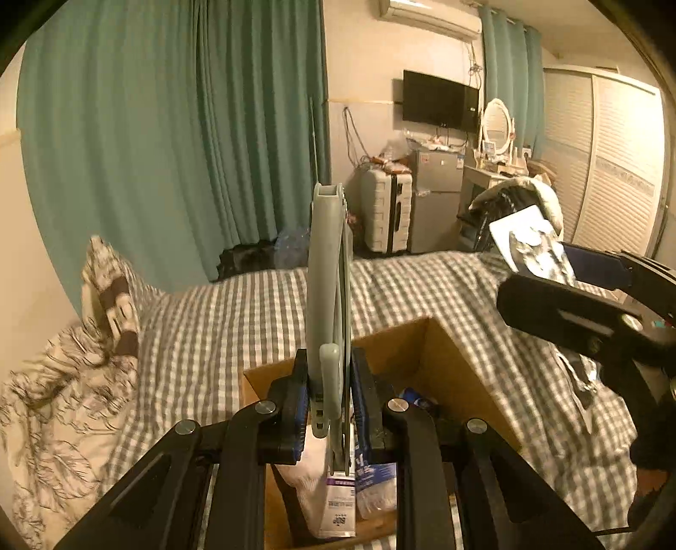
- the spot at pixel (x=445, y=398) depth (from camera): 25 centimetres.
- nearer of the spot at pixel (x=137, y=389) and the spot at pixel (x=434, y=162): The spot at pixel (x=137, y=389).
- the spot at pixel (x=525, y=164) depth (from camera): 182 centimetres.
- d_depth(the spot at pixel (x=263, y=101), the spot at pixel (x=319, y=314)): 148 centimetres.
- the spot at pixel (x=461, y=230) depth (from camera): 159 centimetres.
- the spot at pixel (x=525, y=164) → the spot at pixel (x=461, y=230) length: 122 centimetres.
